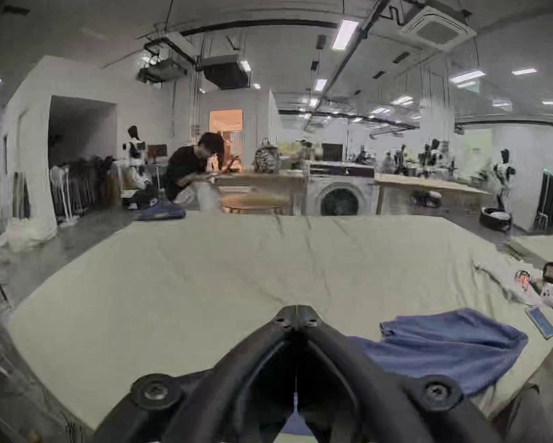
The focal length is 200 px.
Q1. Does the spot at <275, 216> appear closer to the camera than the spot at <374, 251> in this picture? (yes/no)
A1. No.

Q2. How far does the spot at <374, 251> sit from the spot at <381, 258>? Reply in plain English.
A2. I get 0.055 m.

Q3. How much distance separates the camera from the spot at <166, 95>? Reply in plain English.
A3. Somewhere near 4.999 m.

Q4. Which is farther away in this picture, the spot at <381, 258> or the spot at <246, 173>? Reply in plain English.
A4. My answer is the spot at <246, 173>.

